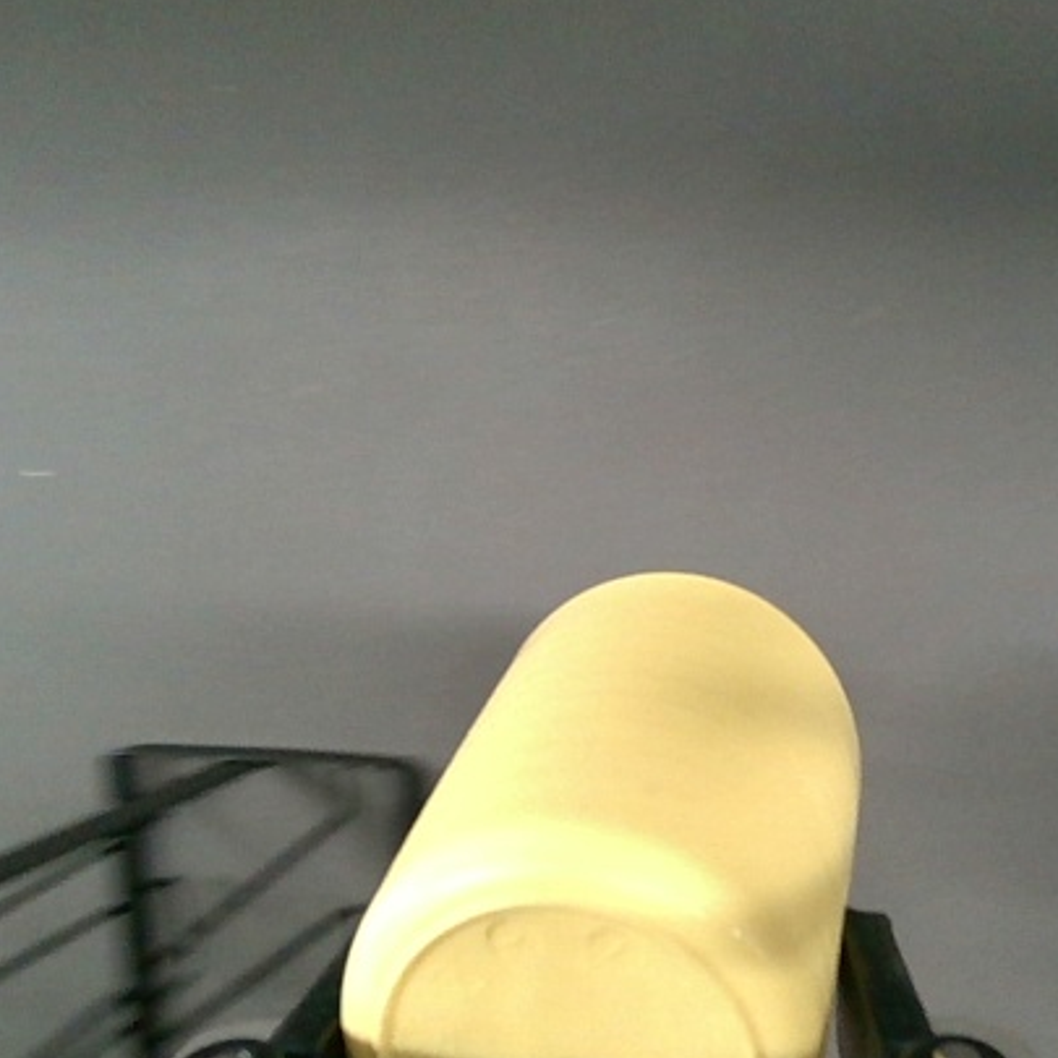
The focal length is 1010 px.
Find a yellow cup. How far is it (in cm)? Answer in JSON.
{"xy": [591, 970], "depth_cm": 10.9}
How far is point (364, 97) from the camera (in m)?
0.341
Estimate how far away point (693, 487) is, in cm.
33.1
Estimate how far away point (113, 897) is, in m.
0.415
